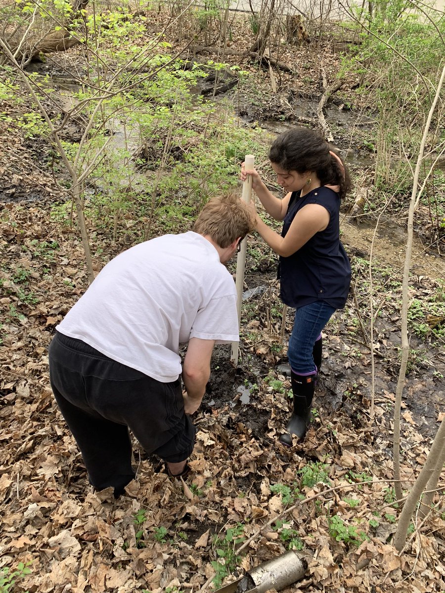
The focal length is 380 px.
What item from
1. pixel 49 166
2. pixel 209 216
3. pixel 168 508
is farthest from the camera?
pixel 49 166

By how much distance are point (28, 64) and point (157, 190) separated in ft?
30.4

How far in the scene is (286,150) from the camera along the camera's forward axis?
7.49ft

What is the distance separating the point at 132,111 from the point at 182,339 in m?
2.97

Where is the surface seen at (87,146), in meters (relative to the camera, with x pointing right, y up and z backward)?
(-1.43, 1.59, -4.04)

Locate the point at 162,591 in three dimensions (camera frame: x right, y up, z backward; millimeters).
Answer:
(-331, -1627, -2105)

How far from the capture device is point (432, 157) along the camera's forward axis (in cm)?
791

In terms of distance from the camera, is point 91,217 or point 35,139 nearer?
point 91,217

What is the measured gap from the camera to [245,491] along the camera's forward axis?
2.77 meters

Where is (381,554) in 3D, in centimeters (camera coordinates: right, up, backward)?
(96, -156, -231)

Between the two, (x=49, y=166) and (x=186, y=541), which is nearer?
(x=186, y=541)

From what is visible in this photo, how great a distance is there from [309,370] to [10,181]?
6081 millimetres

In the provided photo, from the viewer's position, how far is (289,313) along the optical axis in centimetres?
468

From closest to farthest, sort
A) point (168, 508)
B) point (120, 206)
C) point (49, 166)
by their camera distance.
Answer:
point (168, 508)
point (120, 206)
point (49, 166)

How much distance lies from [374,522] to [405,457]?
0.83 metres

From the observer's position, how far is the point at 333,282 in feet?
8.29

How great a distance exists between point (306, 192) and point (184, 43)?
13204 millimetres

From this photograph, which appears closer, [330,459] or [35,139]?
[330,459]

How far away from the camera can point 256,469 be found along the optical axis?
2.92 metres

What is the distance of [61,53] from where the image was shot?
11.5 meters

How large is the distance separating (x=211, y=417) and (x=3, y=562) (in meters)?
1.68

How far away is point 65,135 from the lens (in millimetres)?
7258

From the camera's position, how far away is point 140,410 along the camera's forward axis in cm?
183
